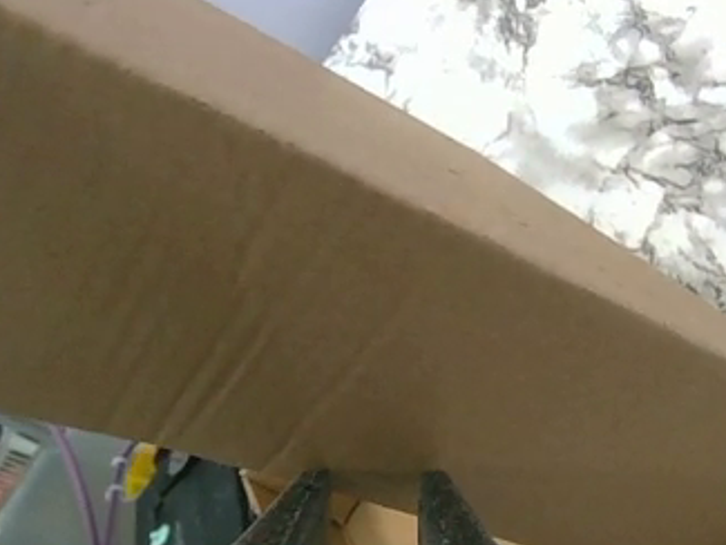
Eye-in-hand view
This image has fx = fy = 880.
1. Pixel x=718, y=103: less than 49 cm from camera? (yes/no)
Yes
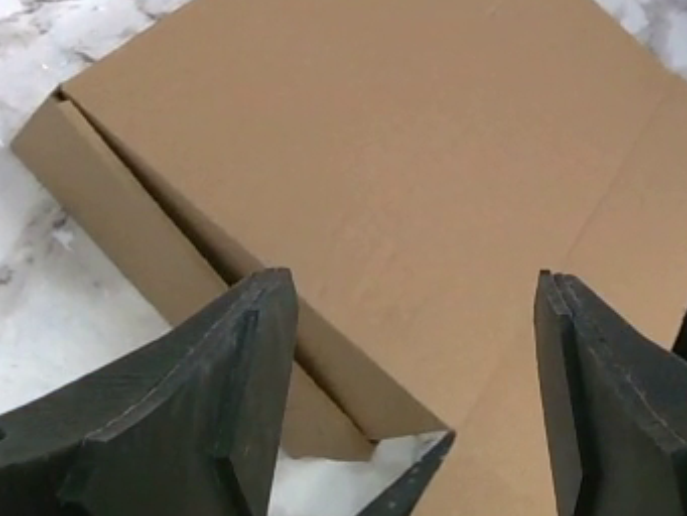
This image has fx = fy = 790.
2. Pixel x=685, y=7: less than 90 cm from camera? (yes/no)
Yes
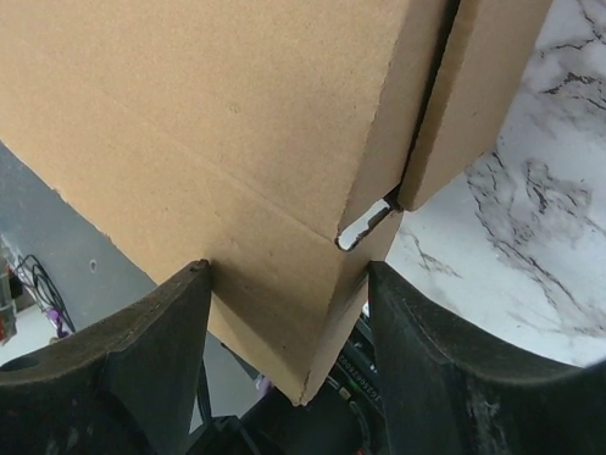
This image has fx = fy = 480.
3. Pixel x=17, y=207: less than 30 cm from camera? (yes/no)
No
